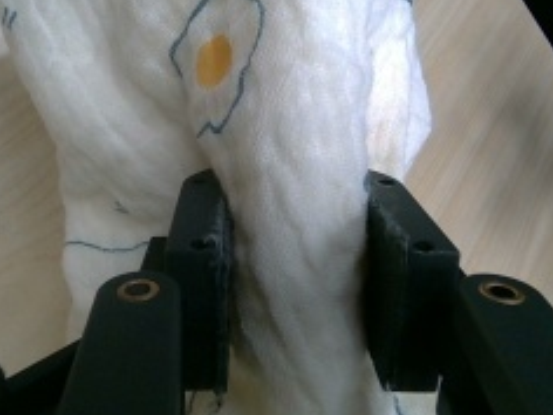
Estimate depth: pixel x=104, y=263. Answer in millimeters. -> 119 mm
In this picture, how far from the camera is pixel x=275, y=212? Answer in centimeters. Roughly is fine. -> 9 cm
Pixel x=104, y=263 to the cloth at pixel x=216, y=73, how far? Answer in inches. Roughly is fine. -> 2 in
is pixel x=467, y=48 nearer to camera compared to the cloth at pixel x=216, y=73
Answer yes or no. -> no
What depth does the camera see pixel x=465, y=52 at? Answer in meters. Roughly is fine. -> 0.30 m
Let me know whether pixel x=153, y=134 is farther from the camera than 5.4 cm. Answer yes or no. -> yes
